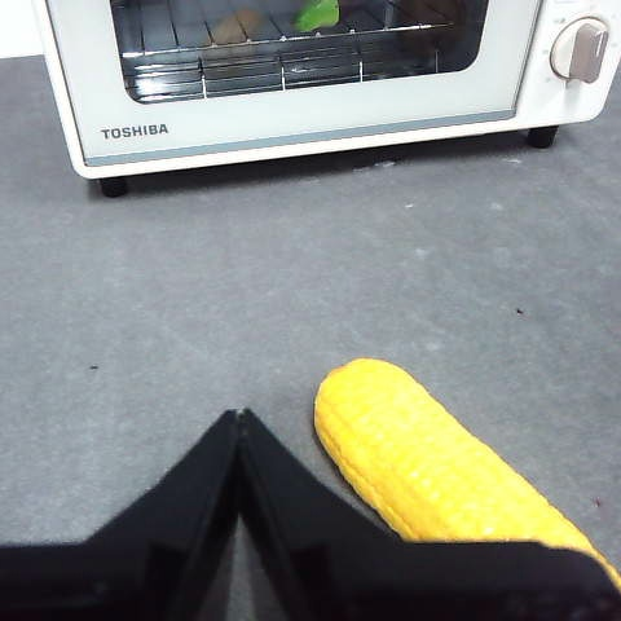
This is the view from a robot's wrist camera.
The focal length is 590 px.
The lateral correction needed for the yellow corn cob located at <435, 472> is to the right.
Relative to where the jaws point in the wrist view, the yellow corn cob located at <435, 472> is 44 millimeters down.
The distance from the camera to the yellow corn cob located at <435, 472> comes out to 189 millimeters.
